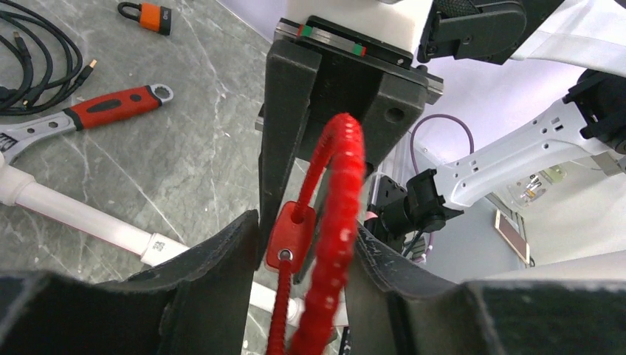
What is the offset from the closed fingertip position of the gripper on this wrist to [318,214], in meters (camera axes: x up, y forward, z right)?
(-0.001, 0.020, 0.009)

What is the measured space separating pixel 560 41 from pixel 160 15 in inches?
20.18

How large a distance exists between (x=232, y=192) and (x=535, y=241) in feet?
3.309

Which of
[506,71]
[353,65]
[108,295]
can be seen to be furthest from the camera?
[506,71]

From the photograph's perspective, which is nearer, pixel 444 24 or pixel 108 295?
pixel 108 295

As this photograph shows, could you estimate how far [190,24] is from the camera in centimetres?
54.5

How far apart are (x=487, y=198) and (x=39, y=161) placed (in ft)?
3.186

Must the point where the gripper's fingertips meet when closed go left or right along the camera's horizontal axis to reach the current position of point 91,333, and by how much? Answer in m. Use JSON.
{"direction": "left", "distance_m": 0.020}

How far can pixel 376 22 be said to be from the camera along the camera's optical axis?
0.131m

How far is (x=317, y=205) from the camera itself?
0.598 feet

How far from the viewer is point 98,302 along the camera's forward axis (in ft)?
0.125

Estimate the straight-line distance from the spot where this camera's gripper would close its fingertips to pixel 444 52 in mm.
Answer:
153

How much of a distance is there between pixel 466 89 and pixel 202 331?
2.441 ft

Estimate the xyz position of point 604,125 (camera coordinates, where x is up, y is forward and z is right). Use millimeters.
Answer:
(56, 327, 303)

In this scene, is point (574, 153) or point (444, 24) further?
point (574, 153)

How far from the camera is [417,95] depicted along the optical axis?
131 millimetres

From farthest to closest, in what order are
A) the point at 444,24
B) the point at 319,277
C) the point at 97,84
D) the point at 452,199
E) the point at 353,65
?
the point at 452,199
the point at 97,84
the point at 444,24
the point at 353,65
the point at 319,277

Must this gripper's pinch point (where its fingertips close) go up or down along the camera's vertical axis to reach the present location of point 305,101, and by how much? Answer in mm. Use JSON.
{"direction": "up", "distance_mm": 51}

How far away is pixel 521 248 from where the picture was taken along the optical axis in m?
0.884

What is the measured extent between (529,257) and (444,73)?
2.106ft

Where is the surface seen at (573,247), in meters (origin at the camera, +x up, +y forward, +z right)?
(-0.233, 1.084, 0.901)

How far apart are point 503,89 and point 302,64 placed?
684 millimetres

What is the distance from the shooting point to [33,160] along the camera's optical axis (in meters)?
0.335

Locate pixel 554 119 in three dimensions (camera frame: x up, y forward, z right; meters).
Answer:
(0.070, 0.366, 0.281)

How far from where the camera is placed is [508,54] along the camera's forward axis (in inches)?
8.71

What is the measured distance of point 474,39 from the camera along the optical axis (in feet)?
0.639

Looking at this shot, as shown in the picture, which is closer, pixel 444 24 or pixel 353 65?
pixel 353 65
